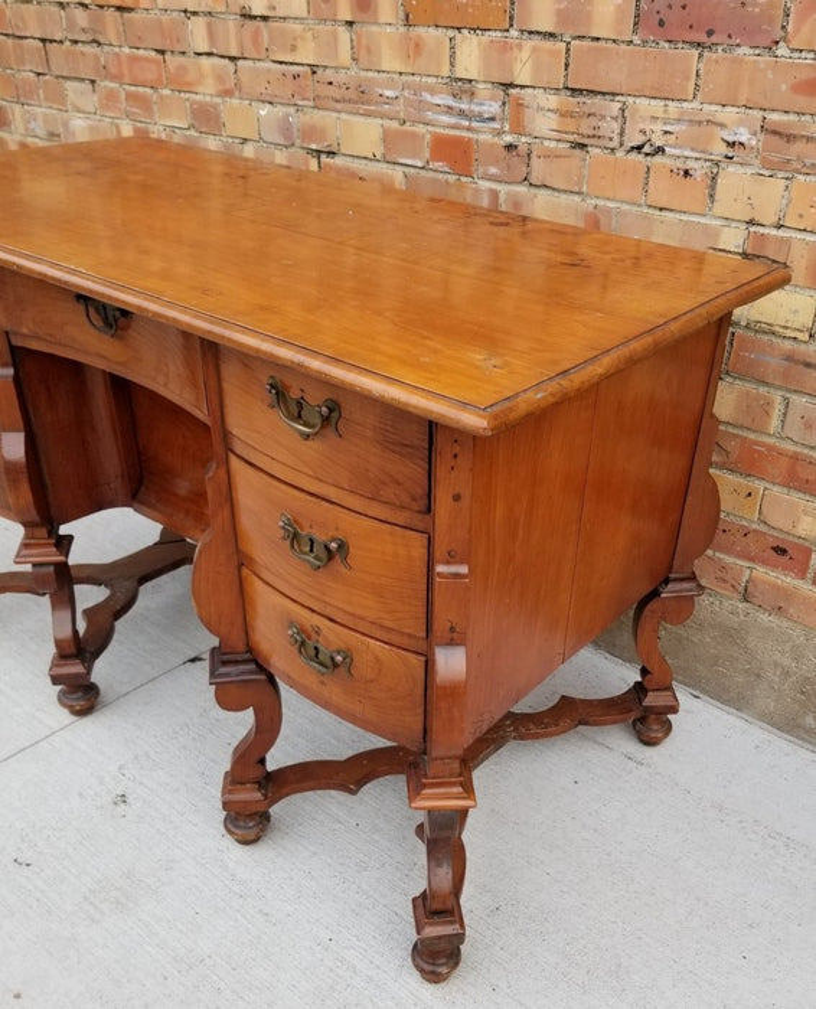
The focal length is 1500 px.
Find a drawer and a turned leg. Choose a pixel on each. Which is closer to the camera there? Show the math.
Drawer: pixel (336, 449), depth: about 193.8 cm
Turned leg: pixel (251, 747), depth: about 237.0 cm
Depths: 193.8 < 237.0
Closer: drawer
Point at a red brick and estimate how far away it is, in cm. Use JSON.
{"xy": [692, 131], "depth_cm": 236.4}
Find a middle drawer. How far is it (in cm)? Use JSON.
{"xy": [332, 557], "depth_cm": 202.3}
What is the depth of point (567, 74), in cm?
245.1
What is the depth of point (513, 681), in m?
2.130
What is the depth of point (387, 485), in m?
1.906
